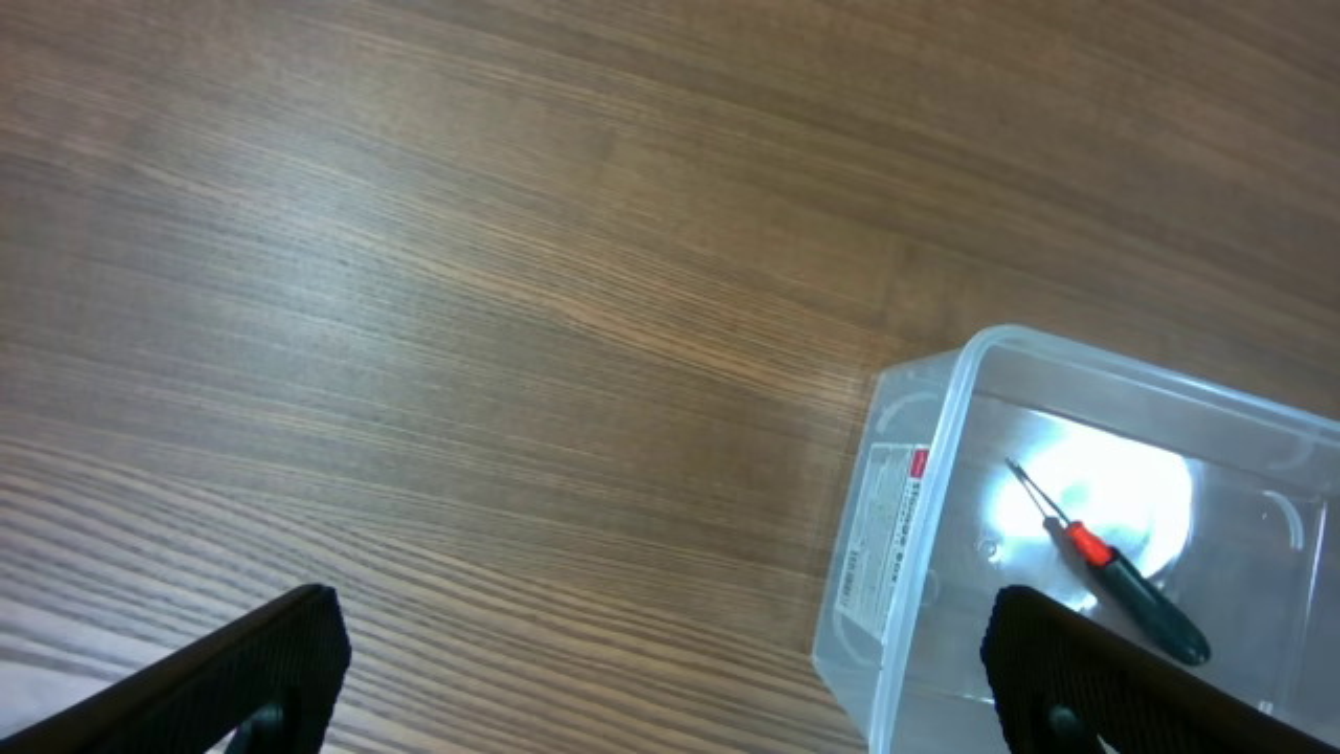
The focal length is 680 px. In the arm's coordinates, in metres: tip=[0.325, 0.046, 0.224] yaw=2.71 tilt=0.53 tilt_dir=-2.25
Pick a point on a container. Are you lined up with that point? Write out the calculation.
Container: pixel (1194, 468)
Spot straight below the gripper: (597, 475)
Gap right in the picture ≈ 0.337 m
Gap up in the picture ≈ 0.002 m
Picture right, in the arm's axes = (cos(yaw), sin(yaw)) = (cos(2.71), sin(2.71)) = (-0.908, 0.418)
Picture up, in the arm's axes = (-sin(yaw), cos(yaw)) = (-0.418, -0.908)
Move = gap right * picture right + gap up * picture up = 0.337 * (-0.908, 0.418) + 0.002 * (-0.418, -0.908) = (-0.307, 0.139) m
New position = tip + move = (0.325, 0.046) + (-0.307, 0.139) = (0.018, 0.185) m
Distance to move = sqrt((-0.307)^2 + 0.139^2) = 0.337 m
Lined up (within 0.02 m)? 0.337 >= 0.02, so no
